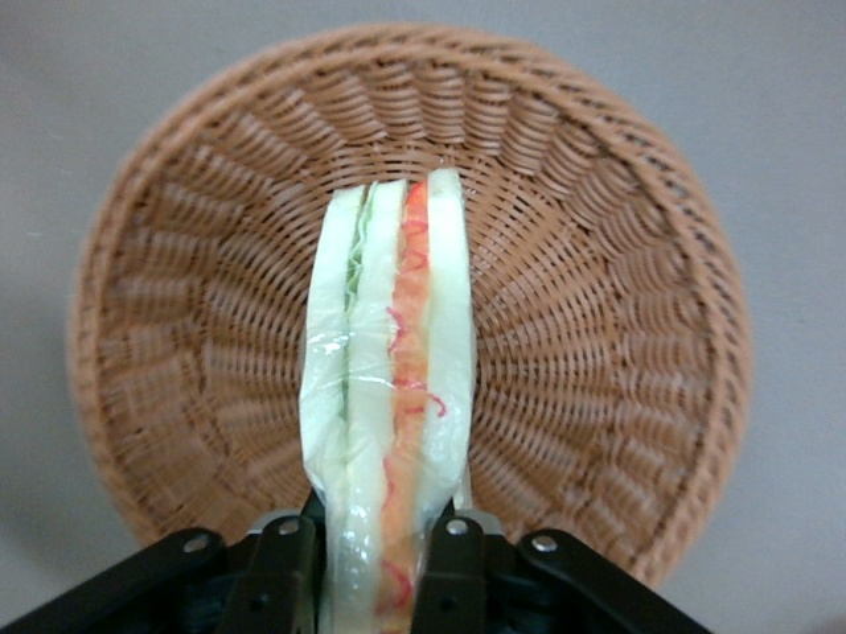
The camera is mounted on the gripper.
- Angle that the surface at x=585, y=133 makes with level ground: 62°
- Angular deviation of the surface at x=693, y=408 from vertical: 24°
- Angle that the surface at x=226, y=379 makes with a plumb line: 86°
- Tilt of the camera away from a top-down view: 11°
